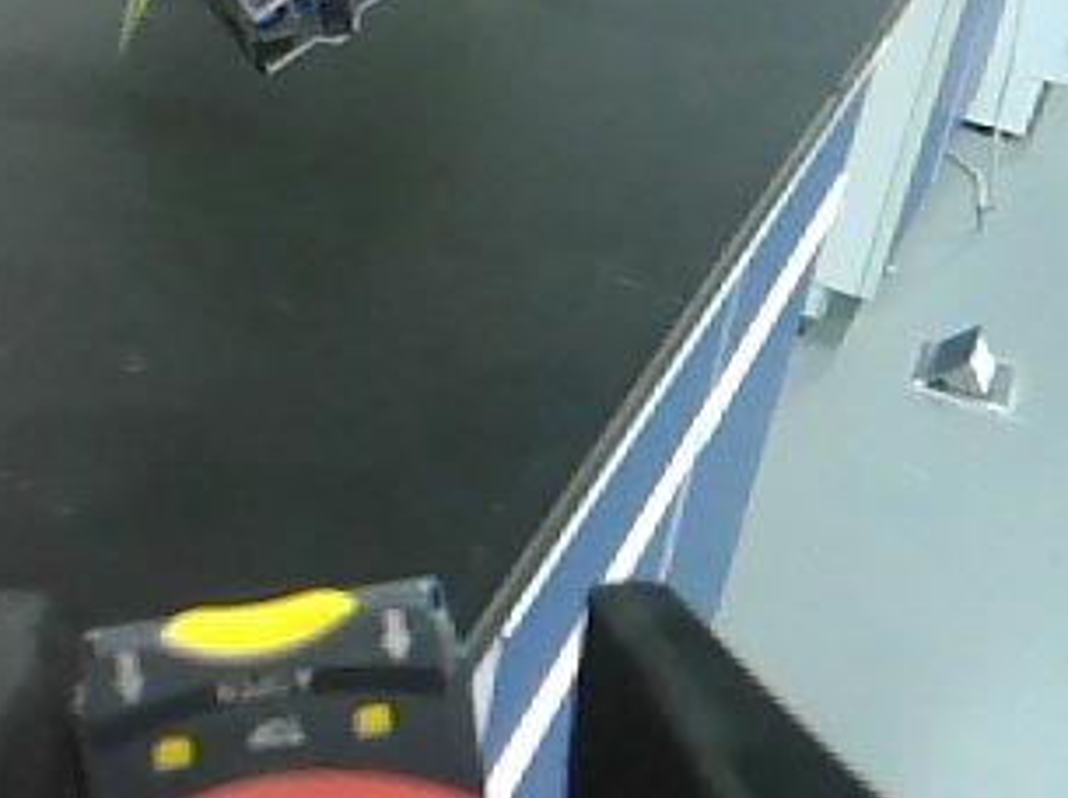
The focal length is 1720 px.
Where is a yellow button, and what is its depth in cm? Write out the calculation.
Pixel: (267, 628)
Opposite edges: (167, 643), (357, 611)
Size in pixels = sqrt((357 - 167)**2 + (643 - 611)**2) = 193 px
Physical size ~ 1.4 cm
Distance from the camera = focal length * physical size / size in pixels = 1720 * 1.4 / 193 = 12.5 cm
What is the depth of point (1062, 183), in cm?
275.5
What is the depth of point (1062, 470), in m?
2.09
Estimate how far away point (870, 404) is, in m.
2.16
